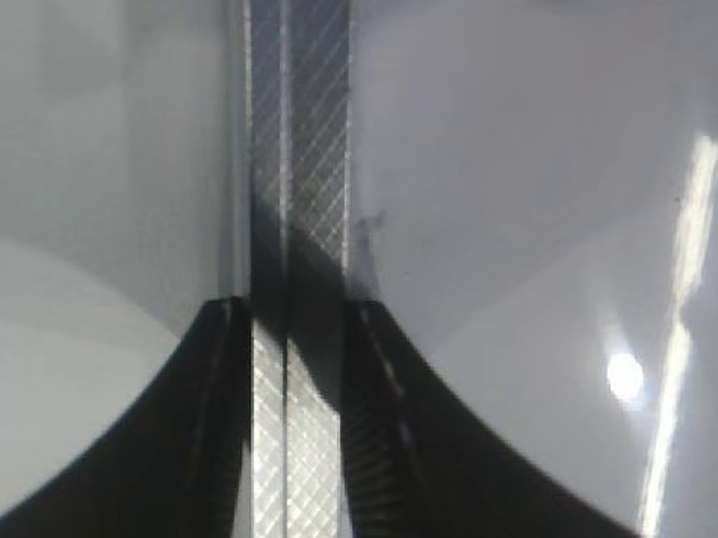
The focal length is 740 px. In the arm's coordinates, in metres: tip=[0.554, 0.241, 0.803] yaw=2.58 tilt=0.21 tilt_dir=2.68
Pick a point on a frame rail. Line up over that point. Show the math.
Frame rail: pixel (304, 123)
Going straight down, the gripper lands at: (285, 334)
Gap right in the image ≈ 0.003 m
Gap up in the image ≈ 0.036 m
Image right, in the arm's axes = (cos(yaw), sin(yaw)) = (cos(2.58), sin(2.58)) = (-0.846, 0.533)
Image up, in the arm's axes = (-sin(yaw), cos(yaw)) = (-0.533, -0.846)
Move = gap right × image right + gap up × image up = 0.003 × (-0.846, 0.533) + 0.036 × (-0.533, -0.846) = (-0.022, -0.029) m
Goal = tip + move = (0.554, 0.241) + (-0.022, -0.029) = (0.532, 0.212) m
Distance to move = √((-0.022)² + (-0.029)²) = 0.036 m
Already lined up (within 0.02 m)? 0.036 ≥ 0.02, so no
